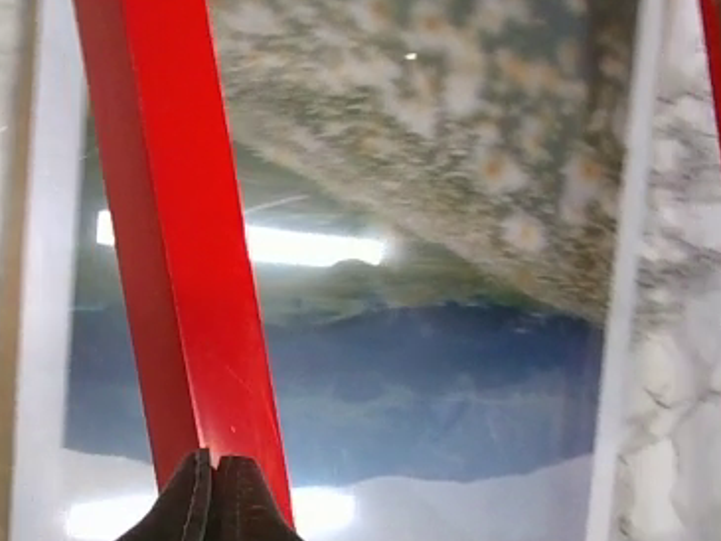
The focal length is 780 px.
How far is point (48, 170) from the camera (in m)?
0.256
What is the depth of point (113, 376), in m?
0.272
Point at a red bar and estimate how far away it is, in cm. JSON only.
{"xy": [159, 113], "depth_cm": 15.5}
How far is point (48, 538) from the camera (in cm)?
26.7
